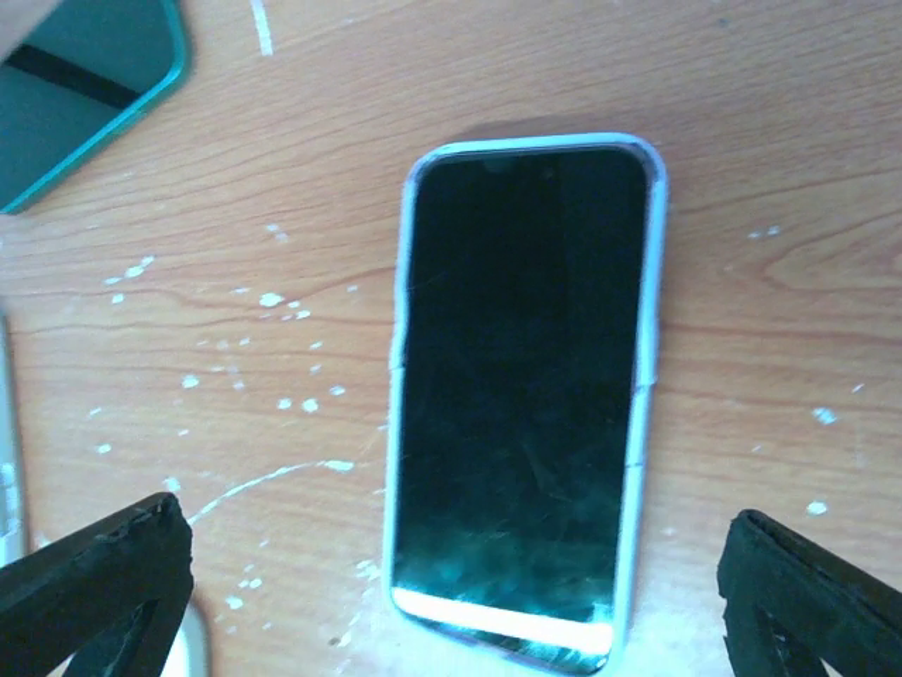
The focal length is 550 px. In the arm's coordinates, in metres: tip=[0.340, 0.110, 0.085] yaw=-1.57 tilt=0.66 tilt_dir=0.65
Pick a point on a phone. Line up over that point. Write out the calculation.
Phone: at (519, 388)
Where the gripper would land: (556, 458)
Error right in the image ≈ -0.011 m
Error up in the image ≈ 0.019 m
Image right, in the arm's axes = (cos(yaw), sin(yaw)) = (cos(-1.57), sin(-1.57)) = (0.001, -1.000)
Image up, in the arm's axes = (-sin(yaw), cos(yaw)) = (1.000, 0.001)
Move = error right * image right + error up * image up = -0.011 * (0.001, -1.000) + 0.019 * (1.000, 0.001) = (0.019, 0.011) m
Goal = tip + move = (0.340, 0.110) + (0.019, 0.011) = (0.359, 0.121) m
Length of the move = sqrt(0.019^2 + 0.011^2) = 0.022 m
Already lined up (within 0.02 m)? 0.022 >= 0.02, so no
